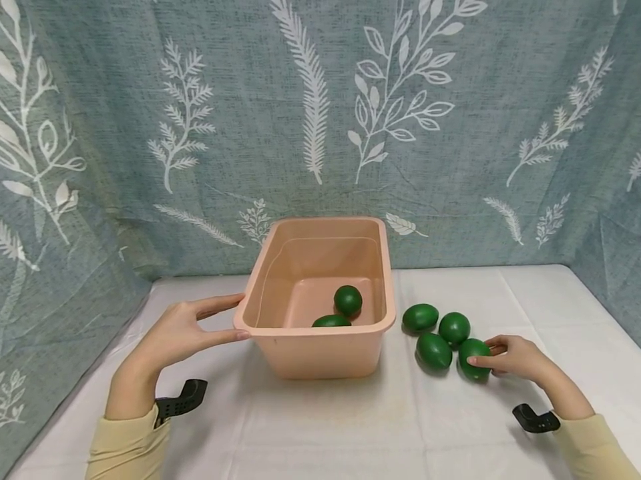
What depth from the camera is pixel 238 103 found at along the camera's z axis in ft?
1.728

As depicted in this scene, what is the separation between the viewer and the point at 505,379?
524 mm

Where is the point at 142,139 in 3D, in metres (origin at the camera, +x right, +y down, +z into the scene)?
(-0.281, -0.180, 0.581)

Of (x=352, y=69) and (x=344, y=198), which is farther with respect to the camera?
(x=344, y=198)

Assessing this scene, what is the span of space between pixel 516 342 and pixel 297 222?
1.523ft

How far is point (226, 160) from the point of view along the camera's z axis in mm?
592

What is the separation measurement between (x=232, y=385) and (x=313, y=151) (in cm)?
46.0

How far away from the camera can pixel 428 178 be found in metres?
0.602

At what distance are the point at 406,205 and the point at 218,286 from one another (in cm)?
46.7

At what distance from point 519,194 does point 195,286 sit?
736mm

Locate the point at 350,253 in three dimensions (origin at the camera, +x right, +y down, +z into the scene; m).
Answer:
(0.068, 0.034, 0.743)

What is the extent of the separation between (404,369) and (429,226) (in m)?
0.318

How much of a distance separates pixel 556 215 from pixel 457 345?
384mm

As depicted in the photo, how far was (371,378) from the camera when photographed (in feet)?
1.838

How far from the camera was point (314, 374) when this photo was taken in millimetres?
536

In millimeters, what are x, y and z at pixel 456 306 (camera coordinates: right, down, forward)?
(291, 158, 671)

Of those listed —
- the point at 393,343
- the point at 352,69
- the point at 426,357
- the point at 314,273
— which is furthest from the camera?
the point at 314,273

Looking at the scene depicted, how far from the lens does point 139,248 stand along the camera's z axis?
2.451 feet

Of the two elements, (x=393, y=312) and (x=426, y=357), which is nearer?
(x=393, y=312)

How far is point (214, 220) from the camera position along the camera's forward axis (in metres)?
0.680

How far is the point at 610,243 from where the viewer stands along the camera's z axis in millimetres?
597

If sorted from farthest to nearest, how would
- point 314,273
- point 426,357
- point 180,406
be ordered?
1. point 314,273
2. point 426,357
3. point 180,406

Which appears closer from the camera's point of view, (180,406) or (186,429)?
(180,406)
